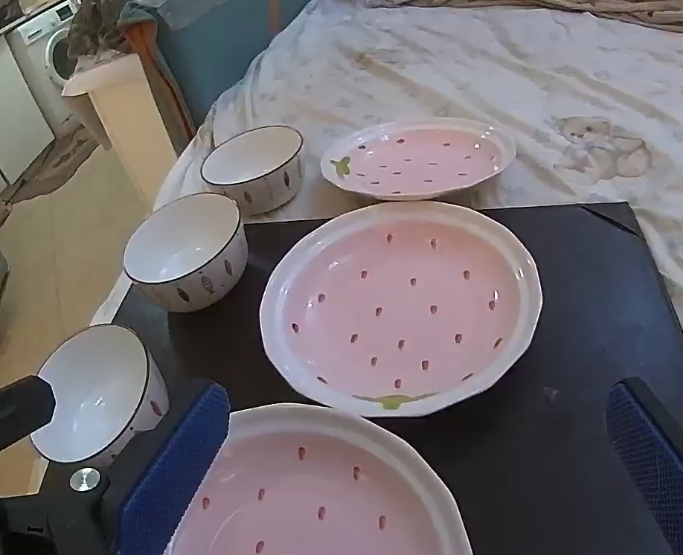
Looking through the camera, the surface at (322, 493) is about 9.8 in away.
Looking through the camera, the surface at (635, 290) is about 11.8 in away.
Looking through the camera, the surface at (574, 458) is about 9.1 in away.
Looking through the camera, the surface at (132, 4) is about 20.1 in away.
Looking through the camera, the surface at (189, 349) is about 14.3 in away.
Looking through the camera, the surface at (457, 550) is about 7.4 in away.
